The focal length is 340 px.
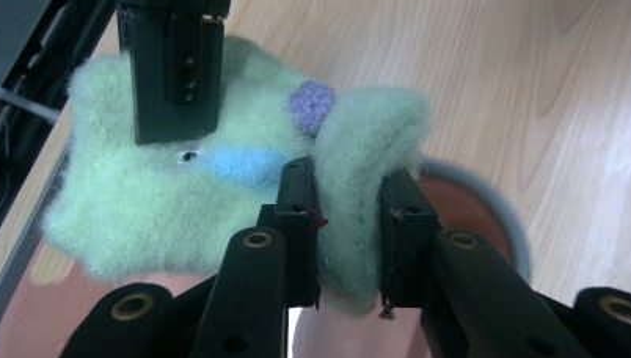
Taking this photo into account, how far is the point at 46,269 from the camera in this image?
0.227 meters

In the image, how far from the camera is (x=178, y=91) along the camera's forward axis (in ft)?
0.310

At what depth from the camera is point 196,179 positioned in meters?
0.085

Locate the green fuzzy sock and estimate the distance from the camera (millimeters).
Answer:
(212,192), 86 millimeters

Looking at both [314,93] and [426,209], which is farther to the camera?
[314,93]

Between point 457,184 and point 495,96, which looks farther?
point 495,96

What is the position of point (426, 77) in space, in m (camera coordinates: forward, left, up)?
(0.241, -0.078, 0.072)

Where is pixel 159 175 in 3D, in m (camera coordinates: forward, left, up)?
(0.086, 0.040, 0.001)

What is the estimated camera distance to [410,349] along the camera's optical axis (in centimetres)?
19.1

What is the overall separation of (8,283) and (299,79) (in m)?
0.235

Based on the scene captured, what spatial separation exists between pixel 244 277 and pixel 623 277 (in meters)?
0.204

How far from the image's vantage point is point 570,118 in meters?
0.201

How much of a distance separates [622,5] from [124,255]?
29.3 centimetres

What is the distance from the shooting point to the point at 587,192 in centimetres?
18.8

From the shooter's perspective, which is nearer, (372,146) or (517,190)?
(372,146)

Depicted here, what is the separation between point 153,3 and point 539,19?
0.245 m

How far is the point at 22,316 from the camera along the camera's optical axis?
0.217 metres

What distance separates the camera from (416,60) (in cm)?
24.8
